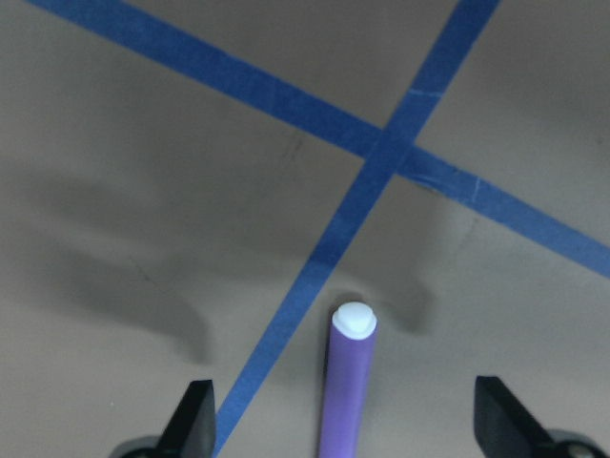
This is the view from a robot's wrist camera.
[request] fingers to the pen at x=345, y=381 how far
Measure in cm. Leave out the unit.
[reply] 0.3
